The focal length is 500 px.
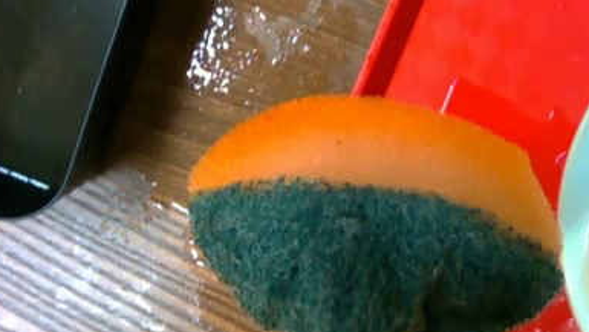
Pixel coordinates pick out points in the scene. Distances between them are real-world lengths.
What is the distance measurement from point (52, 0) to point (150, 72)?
0.051 m

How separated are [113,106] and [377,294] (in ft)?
0.577

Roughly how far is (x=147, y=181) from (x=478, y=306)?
184 mm

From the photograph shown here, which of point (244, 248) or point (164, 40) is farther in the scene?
point (164, 40)

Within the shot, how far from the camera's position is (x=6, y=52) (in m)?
0.231

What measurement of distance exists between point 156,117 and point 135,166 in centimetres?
2.5

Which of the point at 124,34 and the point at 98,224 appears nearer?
the point at 124,34

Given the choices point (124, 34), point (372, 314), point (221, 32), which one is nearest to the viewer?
point (372, 314)

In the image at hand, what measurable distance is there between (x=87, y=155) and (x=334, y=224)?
0.535 feet

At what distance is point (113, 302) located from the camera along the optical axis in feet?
0.792

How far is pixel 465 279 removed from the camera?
0.243ft

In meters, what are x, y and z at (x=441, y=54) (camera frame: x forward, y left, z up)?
(0.212, -0.064, 0.049)

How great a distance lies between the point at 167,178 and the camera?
23.3 cm

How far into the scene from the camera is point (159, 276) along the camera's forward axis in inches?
9.35

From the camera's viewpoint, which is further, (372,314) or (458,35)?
(458,35)

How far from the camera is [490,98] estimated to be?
0.693 feet

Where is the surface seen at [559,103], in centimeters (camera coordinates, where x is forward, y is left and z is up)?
(20.8, -11.7, 2.8)

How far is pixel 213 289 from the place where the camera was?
235 mm

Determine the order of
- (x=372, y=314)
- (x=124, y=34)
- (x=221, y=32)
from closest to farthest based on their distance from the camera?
1. (x=372, y=314)
2. (x=124, y=34)
3. (x=221, y=32)

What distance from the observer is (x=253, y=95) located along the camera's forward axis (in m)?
0.225

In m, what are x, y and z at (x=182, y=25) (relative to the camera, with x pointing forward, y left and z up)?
(0.225, 0.049, 0.062)

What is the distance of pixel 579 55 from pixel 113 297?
0.238 meters

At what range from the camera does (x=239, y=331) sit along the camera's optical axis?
0.773 feet
